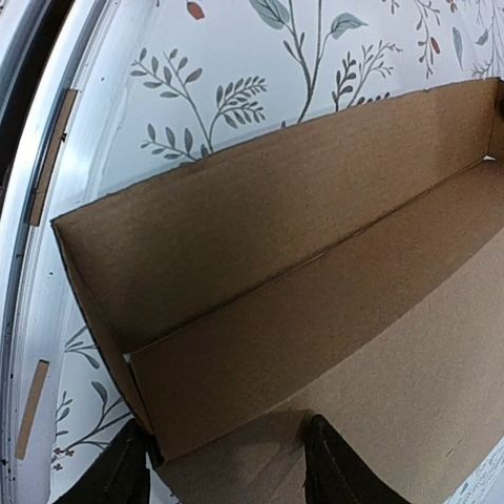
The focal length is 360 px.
State the lateral offset of the box near column 349, row 267 with respect to the gripper tips. (in inches) Just the number. Count left as positive. Answer: -1.9
How far forward of the tool tip is the box near column 349, row 267, along the tool axis? (in inches) Just the number. Answer: 2.0
